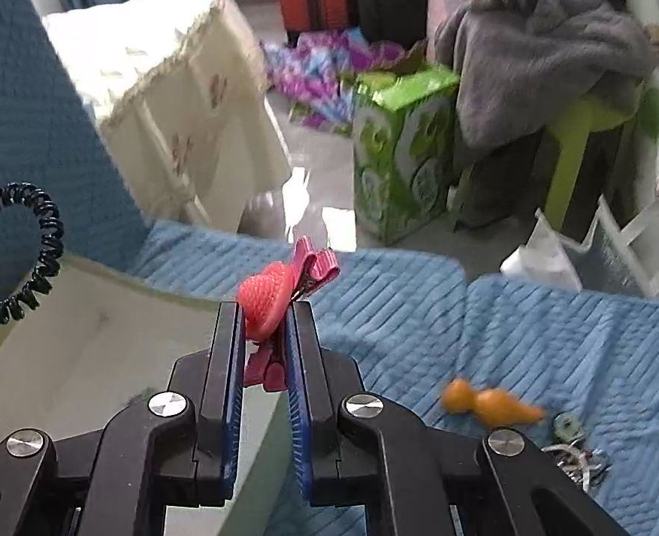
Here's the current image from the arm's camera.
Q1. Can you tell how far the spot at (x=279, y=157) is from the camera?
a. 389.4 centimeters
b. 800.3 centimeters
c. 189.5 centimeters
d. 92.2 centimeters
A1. d.

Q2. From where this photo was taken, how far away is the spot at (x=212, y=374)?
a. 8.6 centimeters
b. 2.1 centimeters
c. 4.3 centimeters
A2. a.

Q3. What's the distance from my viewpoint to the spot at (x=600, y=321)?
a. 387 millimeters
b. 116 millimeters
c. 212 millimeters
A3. a.

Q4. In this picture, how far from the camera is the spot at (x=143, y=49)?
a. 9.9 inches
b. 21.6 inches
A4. b.

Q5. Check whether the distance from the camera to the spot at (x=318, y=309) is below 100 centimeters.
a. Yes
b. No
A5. a.

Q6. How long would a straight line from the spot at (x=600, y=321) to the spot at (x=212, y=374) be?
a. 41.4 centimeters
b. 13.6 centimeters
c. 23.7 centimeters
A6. a.

